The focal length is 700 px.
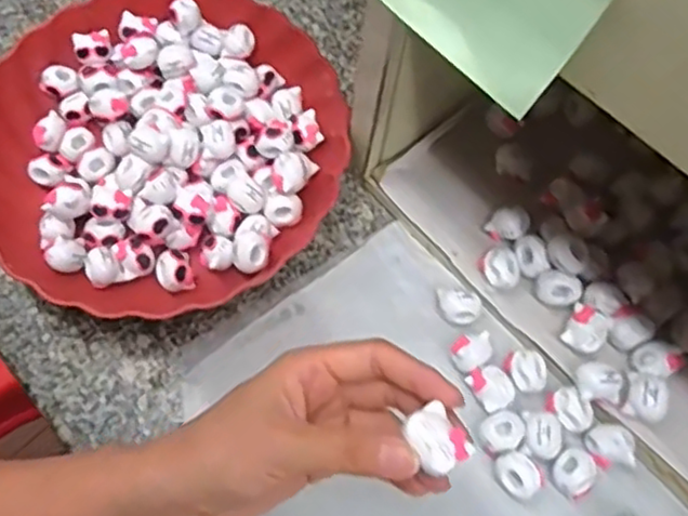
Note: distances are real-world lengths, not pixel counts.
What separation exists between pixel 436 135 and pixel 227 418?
25.1cm

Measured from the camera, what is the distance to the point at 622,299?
1.414 feet

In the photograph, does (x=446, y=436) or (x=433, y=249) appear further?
(x=433, y=249)

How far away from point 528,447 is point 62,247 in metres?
0.300

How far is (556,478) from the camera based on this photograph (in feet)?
1.339

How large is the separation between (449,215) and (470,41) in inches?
8.04

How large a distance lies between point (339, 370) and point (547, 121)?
0.878ft

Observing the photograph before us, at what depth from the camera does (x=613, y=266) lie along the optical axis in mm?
436

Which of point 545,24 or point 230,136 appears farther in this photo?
point 230,136

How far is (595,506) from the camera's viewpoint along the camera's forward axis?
41.6 cm

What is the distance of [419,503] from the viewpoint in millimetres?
398

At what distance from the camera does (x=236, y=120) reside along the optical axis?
1.538 ft

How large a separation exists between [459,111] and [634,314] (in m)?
0.165

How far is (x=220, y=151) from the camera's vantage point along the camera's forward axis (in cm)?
45.5

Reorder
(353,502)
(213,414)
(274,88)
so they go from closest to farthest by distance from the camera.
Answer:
1. (213,414)
2. (353,502)
3. (274,88)

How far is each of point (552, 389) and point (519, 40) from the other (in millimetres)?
245

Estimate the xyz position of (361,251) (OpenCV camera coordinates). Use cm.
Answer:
(1.1, -0.5, 46.0)

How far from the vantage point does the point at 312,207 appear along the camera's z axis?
459 mm

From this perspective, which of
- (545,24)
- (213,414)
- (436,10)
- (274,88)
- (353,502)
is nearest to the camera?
(545,24)

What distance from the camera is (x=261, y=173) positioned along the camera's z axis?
1.511ft

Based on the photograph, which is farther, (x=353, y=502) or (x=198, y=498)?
(x=353, y=502)

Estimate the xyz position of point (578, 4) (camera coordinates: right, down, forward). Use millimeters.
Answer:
(76, -83, 232)

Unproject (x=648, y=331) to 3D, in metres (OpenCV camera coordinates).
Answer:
(0.174, 0.041, 0.425)
